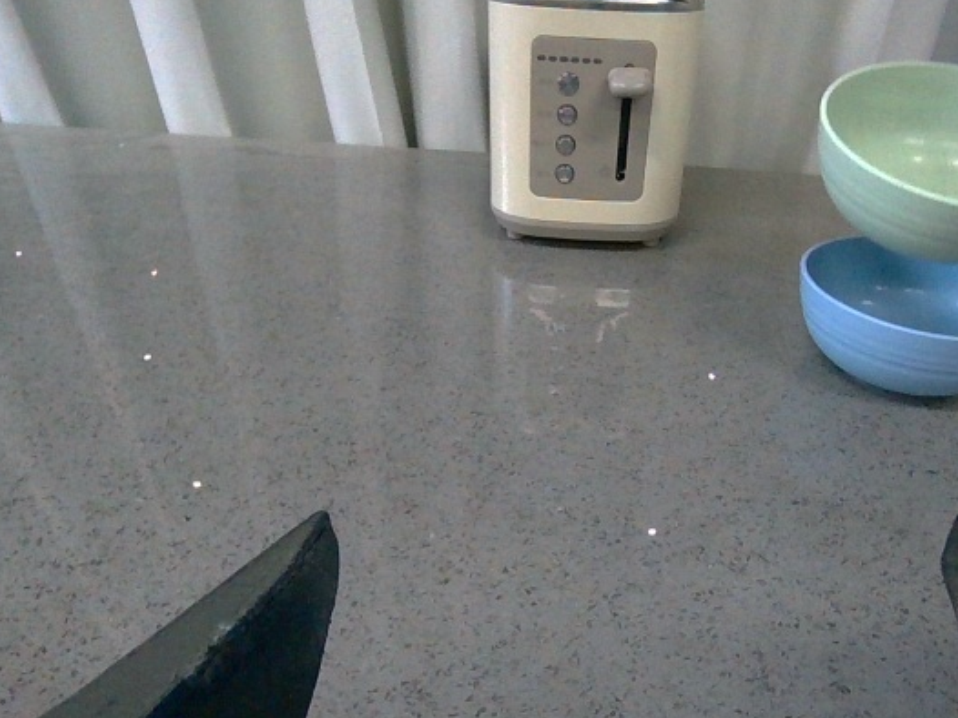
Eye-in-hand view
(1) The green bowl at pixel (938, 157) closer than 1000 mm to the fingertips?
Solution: yes
